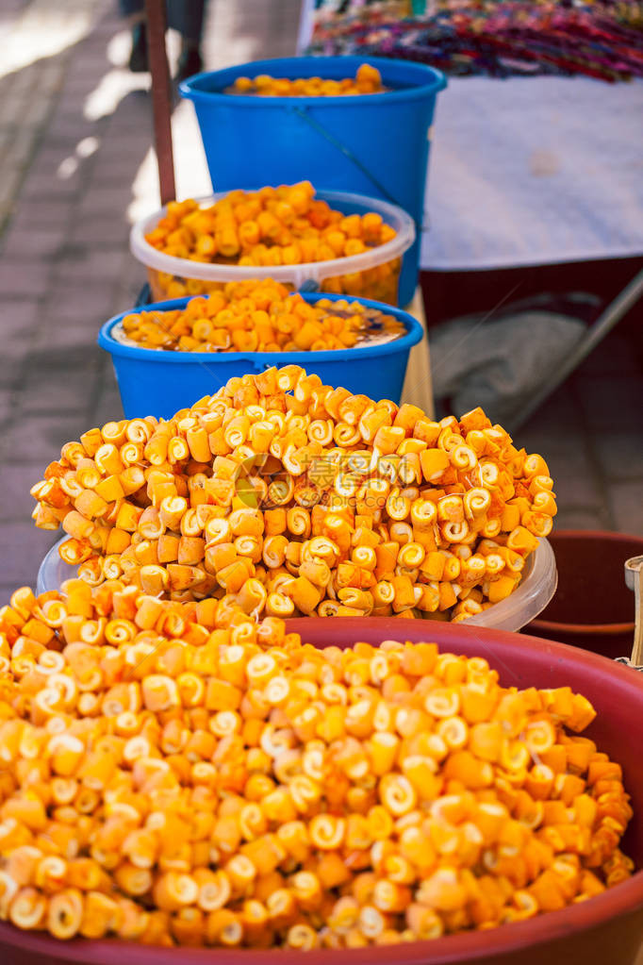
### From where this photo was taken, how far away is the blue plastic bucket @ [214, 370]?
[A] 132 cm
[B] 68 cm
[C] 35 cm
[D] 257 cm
A

